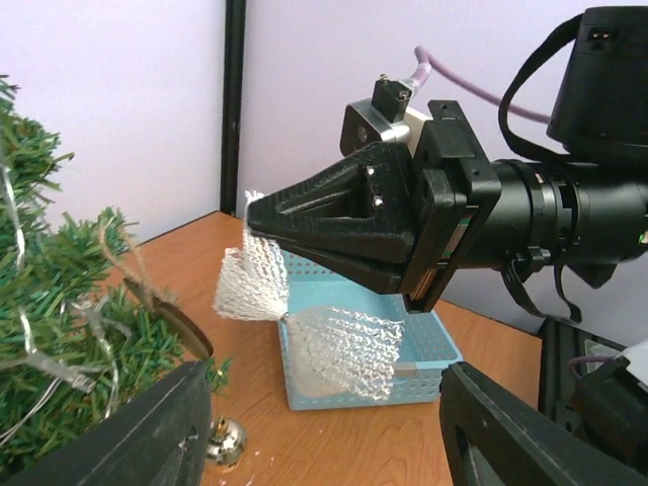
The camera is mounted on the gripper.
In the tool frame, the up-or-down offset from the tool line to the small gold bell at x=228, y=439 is 169mm down.
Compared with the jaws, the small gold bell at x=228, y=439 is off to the left.
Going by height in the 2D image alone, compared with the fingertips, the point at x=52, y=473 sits lower.
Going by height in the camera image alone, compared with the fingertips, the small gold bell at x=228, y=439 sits lower.
